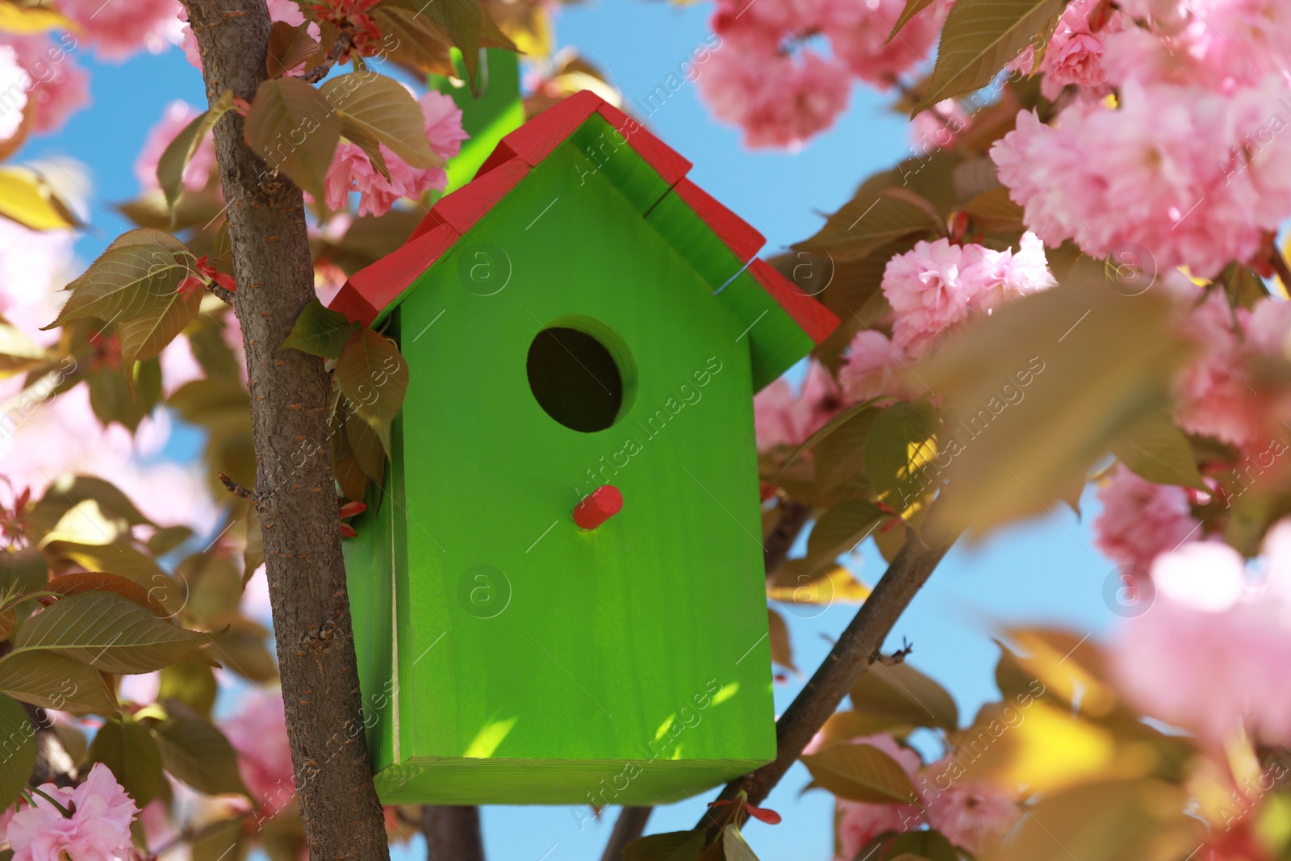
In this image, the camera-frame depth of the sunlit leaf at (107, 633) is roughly 23.8 inches.
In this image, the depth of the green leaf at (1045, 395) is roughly 14.3 inches.
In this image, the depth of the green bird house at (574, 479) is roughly 25.1 inches.
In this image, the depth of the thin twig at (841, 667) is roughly 27.0 inches.
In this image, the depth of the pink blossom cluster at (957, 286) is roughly 25.5 inches.
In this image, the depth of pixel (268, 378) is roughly 23.8 inches.
